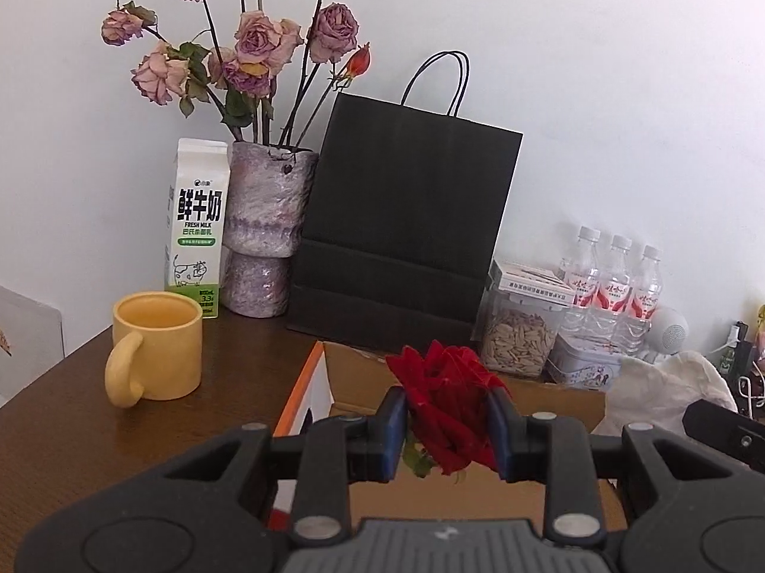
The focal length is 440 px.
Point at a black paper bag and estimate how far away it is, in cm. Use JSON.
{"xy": [409, 189], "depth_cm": 56.1}
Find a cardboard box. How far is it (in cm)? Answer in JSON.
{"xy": [340, 379], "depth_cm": 42.3}
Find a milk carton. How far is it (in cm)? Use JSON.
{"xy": [202, 170], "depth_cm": 47.6}
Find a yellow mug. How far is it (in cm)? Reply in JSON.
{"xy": [136, 360], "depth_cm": 31.9}
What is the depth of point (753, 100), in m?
0.661
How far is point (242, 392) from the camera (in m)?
0.408
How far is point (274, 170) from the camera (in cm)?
52.4
